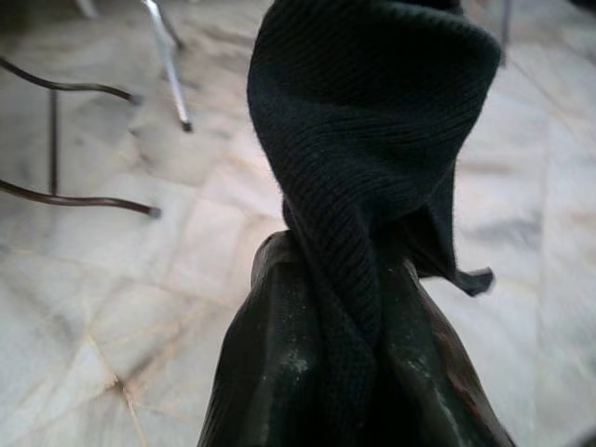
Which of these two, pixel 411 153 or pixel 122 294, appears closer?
pixel 411 153

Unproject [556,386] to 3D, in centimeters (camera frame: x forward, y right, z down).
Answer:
(74.7, 50.3, 32.4)

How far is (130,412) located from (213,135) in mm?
697

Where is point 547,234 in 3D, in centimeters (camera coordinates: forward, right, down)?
(89.5, 58.2, 2.7)

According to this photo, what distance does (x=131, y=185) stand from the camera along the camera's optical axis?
0.96 metres

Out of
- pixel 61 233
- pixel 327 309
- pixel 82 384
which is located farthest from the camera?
pixel 61 233

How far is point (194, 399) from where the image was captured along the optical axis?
0.72 m

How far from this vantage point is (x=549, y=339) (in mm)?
788

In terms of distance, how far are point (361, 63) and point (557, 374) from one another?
0.92m

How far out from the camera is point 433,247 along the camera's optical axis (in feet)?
0.30

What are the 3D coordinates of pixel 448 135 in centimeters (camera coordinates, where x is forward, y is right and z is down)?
(6.8, 2.6, -1.6)

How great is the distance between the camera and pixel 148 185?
96.2 cm

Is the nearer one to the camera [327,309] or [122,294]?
[327,309]

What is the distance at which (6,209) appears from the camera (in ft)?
3.04

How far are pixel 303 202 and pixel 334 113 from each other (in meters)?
0.02

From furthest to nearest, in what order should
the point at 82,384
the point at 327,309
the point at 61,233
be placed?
the point at 61,233, the point at 82,384, the point at 327,309

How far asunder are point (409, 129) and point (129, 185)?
1.01 metres

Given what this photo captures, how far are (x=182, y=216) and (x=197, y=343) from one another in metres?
0.31

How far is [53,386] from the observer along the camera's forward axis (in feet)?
2.41

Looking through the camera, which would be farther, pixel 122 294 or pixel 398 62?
pixel 122 294

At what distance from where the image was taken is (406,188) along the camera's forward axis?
0.07 meters

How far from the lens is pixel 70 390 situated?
0.73 m

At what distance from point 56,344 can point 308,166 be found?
2.999 ft
